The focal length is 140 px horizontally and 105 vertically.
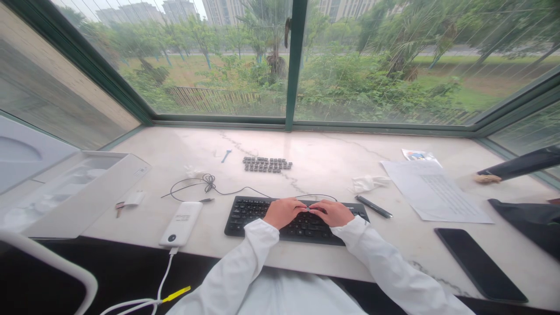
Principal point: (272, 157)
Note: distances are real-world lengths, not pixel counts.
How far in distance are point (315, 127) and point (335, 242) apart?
680 mm

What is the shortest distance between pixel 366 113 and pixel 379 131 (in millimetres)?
3946

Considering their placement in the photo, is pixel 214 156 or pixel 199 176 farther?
pixel 214 156

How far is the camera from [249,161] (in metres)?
0.628

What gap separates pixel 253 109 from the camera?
6.445 meters

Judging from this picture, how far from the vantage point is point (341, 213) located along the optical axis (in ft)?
1.152

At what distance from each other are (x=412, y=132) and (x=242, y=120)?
1.062 m

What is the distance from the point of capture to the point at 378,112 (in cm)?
366.4

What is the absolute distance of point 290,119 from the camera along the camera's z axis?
28.37 inches

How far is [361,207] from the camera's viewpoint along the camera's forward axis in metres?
0.438

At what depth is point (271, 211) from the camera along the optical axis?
0.377 meters

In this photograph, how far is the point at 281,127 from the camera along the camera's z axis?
32.01 inches

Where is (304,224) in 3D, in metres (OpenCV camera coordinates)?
(0.094, 0.267, 0.404)

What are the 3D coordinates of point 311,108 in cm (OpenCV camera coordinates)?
(124.7, -205.9, 438.3)

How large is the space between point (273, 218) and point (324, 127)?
67.4 centimetres

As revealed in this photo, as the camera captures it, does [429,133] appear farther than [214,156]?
Yes

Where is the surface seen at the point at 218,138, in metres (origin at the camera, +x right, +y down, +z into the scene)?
(-0.317, -0.144, 0.791)

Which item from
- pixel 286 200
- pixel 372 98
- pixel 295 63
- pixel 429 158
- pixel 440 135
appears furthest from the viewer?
pixel 372 98

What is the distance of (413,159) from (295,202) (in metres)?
0.615

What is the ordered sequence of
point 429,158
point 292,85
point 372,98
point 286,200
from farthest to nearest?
point 372,98 → point 429,158 → point 292,85 → point 286,200

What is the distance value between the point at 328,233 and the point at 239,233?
0.257 m

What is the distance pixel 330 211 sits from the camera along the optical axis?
1.184 feet

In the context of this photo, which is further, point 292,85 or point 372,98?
point 372,98
